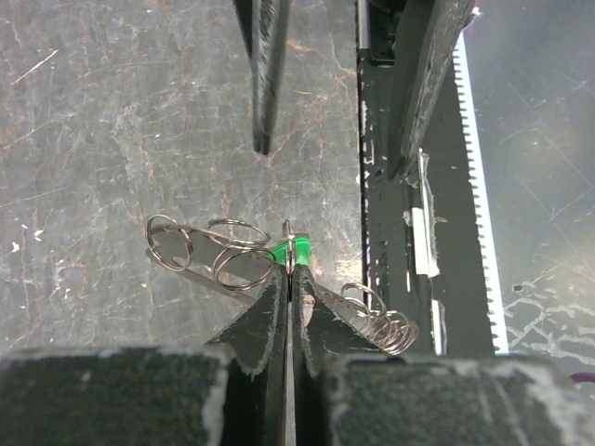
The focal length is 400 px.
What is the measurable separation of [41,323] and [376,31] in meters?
0.49

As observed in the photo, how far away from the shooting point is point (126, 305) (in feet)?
1.25

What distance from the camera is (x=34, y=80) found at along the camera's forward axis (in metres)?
0.47

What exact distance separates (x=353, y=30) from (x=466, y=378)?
53.6cm

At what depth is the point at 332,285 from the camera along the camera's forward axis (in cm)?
38.9

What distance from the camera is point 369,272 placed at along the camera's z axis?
15.41 inches

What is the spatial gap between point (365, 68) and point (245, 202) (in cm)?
22.1

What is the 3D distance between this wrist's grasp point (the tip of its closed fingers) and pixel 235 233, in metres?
0.26

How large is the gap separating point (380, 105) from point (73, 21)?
402 millimetres

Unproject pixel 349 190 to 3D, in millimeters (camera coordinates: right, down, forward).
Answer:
(54, -35, 423)

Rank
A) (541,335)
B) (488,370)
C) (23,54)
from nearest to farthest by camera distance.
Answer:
1. (488,370)
2. (541,335)
3. (23,54)

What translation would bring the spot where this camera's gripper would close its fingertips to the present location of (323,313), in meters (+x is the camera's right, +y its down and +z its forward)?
(0.009, 0.003, -0.049)

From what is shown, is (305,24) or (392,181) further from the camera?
(305,24)

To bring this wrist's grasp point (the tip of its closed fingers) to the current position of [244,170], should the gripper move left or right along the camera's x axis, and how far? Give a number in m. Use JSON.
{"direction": "left", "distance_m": 0.055}

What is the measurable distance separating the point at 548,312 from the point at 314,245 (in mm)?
230

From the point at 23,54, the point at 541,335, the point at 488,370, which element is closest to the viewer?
the point at 488,370

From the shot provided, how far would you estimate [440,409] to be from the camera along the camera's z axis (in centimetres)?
3.1

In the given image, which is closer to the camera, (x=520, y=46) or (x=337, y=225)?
(x=337, y=225)

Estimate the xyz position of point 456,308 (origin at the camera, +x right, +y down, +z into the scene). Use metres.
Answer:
(0.149, 0.081, 0.376)

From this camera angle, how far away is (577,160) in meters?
0.43

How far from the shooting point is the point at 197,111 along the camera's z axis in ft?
1.50

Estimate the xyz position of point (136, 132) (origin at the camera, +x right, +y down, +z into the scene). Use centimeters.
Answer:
(-18.1, -10.2, 44.8)

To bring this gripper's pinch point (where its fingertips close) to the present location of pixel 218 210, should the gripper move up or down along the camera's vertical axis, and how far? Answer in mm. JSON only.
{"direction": "up", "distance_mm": 32}

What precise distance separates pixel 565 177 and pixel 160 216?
42.9cm

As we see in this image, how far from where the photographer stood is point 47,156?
0.44 metres

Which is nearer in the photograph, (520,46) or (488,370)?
(488,370)

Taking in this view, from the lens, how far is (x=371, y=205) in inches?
16.39
